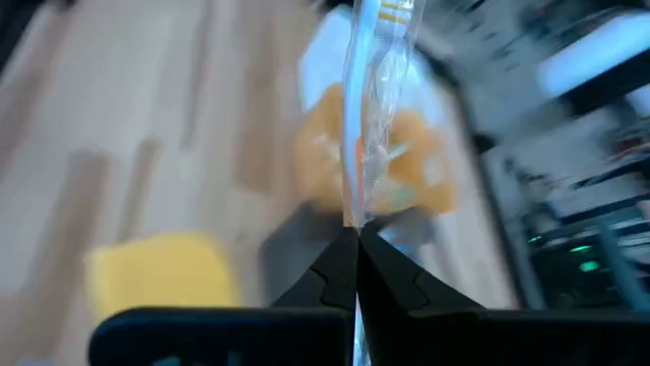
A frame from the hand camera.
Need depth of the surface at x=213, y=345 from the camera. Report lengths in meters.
0.036 meters from the camera.
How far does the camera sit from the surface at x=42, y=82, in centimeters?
26.0 centimeters, roughly.
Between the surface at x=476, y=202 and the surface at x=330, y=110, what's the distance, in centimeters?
It comes to 43.0 centimeters.
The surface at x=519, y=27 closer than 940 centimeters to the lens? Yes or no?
yes
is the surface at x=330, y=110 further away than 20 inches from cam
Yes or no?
no
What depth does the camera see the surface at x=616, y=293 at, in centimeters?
It's about 229.0 centimeters away.
